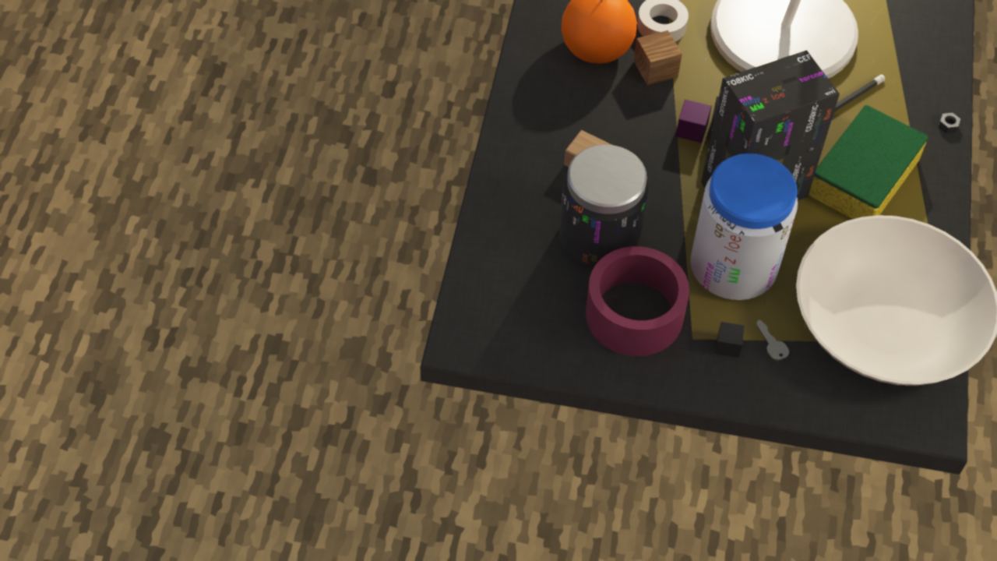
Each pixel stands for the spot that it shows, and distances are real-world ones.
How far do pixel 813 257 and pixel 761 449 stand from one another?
0.87 metres

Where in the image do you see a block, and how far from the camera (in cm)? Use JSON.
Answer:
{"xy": [730, 339], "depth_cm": 143.2}

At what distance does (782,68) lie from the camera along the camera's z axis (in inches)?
56.64

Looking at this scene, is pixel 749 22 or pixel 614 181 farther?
pixel 749 22

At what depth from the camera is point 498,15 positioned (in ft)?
9.15

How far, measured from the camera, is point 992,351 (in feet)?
7.86

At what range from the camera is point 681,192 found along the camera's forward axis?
5.113 ft

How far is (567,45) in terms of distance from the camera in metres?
1.64

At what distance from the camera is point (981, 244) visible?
98.95 inches

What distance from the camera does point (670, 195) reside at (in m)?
1.56

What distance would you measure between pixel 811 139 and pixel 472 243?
1.153ft

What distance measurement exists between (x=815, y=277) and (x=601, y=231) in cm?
21.9

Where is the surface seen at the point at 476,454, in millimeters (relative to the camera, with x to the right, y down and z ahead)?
(-34, 265, 2276)

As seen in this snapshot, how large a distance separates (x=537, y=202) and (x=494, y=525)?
798mm

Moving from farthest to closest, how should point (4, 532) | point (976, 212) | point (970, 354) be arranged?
point (976, 212) > point (4, 532) > point (970, 354)

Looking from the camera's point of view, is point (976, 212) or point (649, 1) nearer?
point (649, 1)

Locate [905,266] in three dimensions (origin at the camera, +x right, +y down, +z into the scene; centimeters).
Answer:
(40.7, -1.4, 149.8)

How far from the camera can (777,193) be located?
139.2cm
